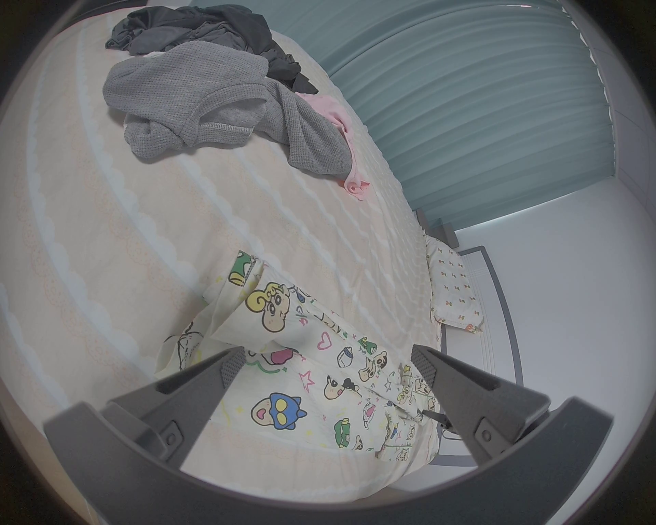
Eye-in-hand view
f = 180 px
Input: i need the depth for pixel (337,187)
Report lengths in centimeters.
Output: Roughly 38 cm.
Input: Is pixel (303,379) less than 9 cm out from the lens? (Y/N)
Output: N
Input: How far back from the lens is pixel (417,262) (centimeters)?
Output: It's about 79 cm away.
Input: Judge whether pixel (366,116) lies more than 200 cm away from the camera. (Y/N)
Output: N
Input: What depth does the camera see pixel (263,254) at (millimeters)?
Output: 195 mm.
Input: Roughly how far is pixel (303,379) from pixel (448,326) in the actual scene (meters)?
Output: About 1.15 m, straight-line.
